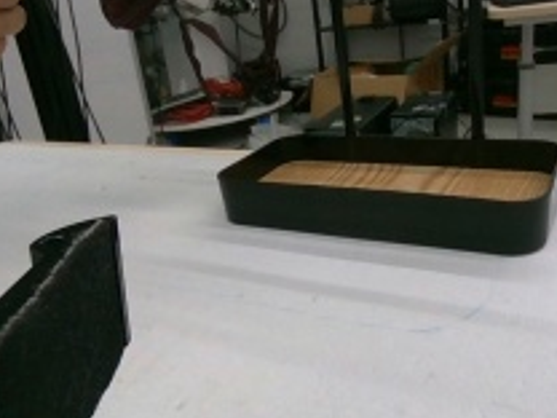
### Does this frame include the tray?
Yes.

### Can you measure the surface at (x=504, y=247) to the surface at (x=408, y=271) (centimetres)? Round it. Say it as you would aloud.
Five centimetres.

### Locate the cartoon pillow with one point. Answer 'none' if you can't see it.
none

